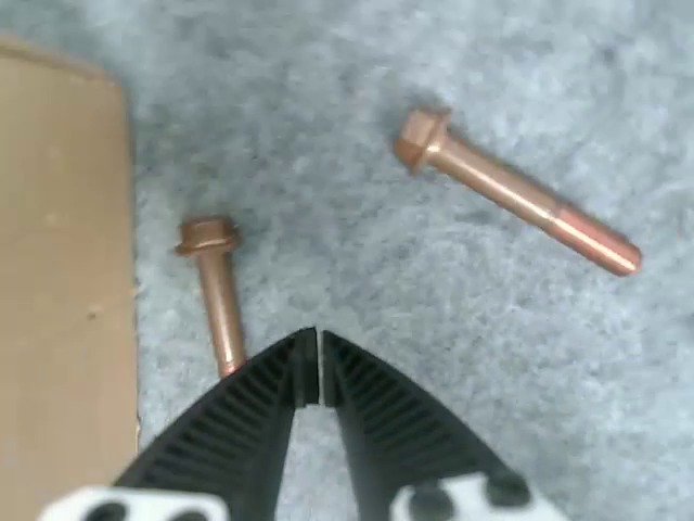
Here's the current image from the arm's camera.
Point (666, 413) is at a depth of 14cm.
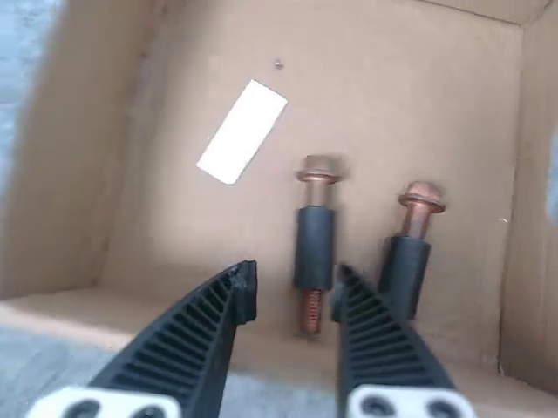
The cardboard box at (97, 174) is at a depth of 17cm.
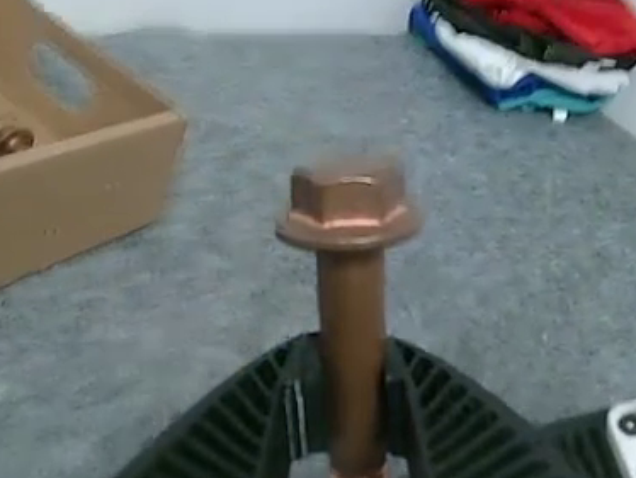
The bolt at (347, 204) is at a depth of 11cm.
